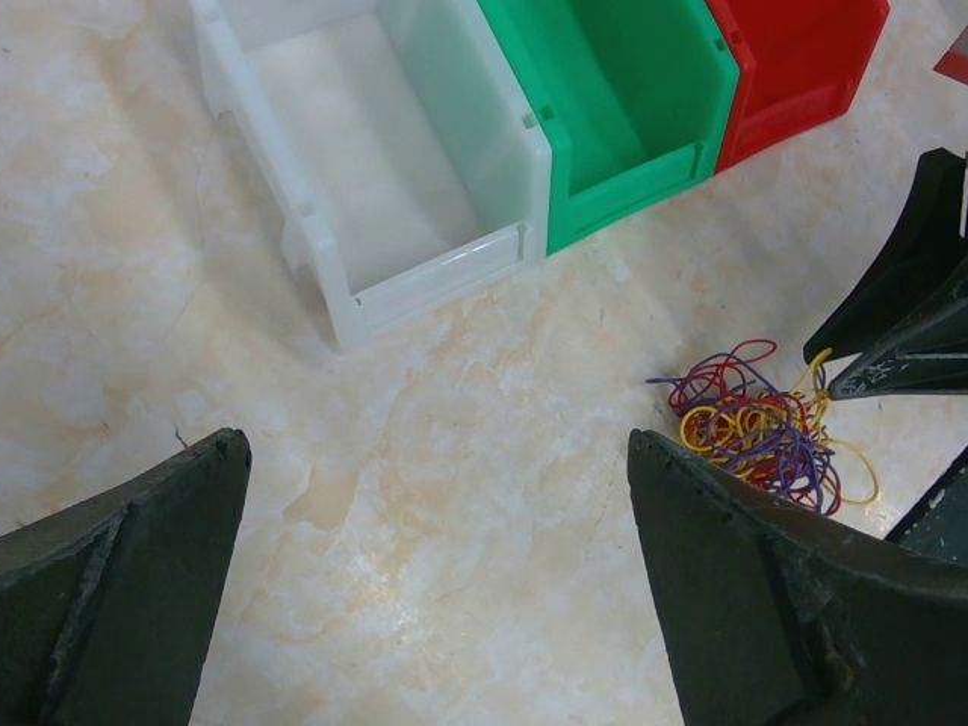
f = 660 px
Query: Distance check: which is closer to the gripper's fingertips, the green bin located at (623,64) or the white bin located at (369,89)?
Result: the white bin
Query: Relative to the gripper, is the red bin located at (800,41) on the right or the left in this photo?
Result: right
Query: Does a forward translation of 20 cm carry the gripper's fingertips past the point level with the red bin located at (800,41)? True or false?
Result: false
